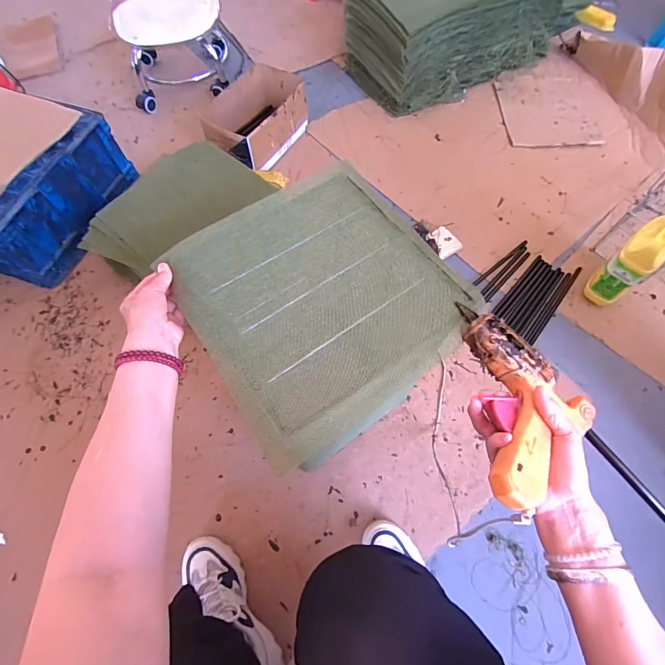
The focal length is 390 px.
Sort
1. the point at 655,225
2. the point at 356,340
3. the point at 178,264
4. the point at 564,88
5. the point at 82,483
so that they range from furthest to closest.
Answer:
the point at 564,88
the point at 655,225
the point at 178,264
the point at 356,340
the point at 82,483

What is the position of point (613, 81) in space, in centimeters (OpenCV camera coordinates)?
(88.1, -78.7, 120.8)

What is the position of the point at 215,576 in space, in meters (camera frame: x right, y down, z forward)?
(-0.193, 0.404, 0.639)

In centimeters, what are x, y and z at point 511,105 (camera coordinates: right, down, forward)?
(56.1, -71.1, 120.6)

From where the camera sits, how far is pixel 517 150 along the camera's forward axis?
112.9 centimetres

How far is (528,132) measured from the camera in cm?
115.0

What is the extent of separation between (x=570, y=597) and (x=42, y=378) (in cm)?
102.5

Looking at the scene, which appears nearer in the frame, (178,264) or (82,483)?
(82,483)

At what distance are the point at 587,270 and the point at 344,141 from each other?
2.499 feet

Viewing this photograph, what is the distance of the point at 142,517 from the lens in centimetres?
31.2

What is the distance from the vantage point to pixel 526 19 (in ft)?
3.717

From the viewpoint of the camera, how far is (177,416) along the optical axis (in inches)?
32.35

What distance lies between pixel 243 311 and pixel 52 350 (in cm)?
70.4

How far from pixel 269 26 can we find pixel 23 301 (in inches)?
49.52

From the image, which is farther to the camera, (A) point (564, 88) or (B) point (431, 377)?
(A) point (564, 88)

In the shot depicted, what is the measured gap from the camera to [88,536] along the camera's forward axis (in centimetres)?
29.0

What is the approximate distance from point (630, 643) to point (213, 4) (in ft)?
5.194

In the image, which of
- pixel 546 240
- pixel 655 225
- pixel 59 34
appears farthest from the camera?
pixel 59 34

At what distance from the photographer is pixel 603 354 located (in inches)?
34.11

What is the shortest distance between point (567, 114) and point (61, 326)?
1531 millimetres

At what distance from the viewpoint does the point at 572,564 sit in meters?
0.345

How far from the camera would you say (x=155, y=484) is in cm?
33.4

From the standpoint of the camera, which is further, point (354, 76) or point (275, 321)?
point (354, 76)
